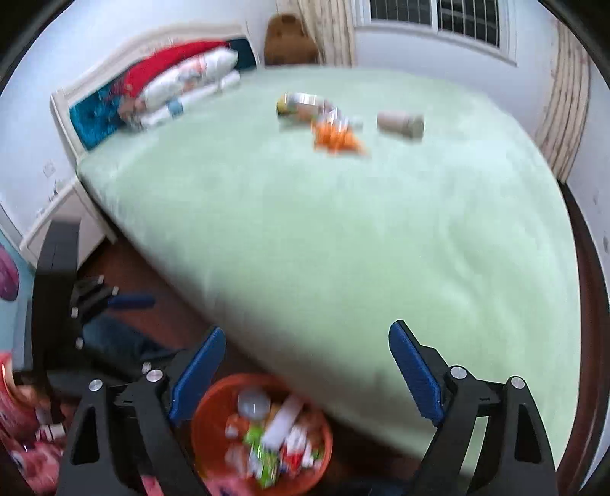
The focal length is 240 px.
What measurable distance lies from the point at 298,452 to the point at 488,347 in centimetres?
39.6

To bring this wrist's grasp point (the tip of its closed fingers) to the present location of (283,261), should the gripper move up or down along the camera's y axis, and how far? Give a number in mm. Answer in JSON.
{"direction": "up", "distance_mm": 39}

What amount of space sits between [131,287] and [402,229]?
1.109 metres

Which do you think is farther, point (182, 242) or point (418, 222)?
point (182, 242)

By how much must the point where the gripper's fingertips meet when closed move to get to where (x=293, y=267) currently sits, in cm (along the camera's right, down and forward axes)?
(-1.3, -3.5, 6.2)

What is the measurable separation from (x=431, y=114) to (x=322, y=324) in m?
0.590

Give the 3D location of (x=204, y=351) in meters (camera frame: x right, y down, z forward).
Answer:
(-0.041, 0.034, 0.082)

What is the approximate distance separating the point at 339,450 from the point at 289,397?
193mm

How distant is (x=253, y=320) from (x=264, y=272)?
0.043 m

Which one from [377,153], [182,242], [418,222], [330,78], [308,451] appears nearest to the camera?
[418,222]

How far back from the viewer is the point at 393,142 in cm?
32.6

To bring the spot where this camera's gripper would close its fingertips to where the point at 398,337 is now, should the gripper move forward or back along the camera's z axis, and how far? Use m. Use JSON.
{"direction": "back", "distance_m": 0.031}

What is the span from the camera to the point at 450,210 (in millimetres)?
211

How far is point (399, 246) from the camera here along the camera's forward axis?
7.46 inches

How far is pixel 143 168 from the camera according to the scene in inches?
16.69

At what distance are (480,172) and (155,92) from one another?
126.3cm

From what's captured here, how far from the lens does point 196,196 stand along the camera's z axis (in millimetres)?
284

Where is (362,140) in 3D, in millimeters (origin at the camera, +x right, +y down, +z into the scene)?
(90, -202, 335)

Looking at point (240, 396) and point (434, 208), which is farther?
point (240, 396)

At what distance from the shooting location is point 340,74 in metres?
0.947

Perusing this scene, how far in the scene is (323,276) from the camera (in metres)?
0.183

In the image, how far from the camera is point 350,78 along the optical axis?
84.0cm

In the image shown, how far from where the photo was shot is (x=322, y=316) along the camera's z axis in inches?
6.57

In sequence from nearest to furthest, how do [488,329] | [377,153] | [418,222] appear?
[488,329]
[418,222]
[377,153]

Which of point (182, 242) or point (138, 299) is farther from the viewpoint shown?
point (182, 242)

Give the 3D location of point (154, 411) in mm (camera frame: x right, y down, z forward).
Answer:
(-46, 44, 49)

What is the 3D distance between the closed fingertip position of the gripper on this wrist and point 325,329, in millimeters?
37
